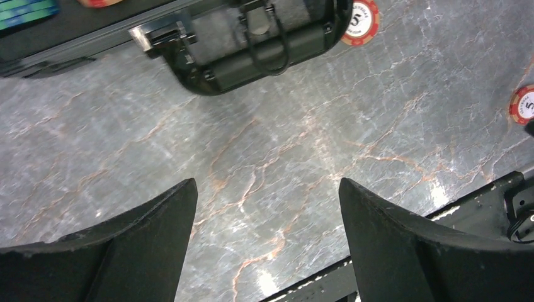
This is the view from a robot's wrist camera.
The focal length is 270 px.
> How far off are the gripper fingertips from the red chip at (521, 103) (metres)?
0.283 m
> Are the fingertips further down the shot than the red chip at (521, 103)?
yes
